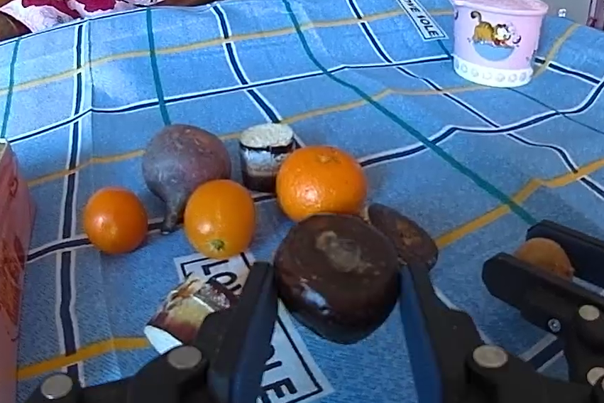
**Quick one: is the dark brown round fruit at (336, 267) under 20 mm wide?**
no

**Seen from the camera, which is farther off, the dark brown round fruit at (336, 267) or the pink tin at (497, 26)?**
pink tin

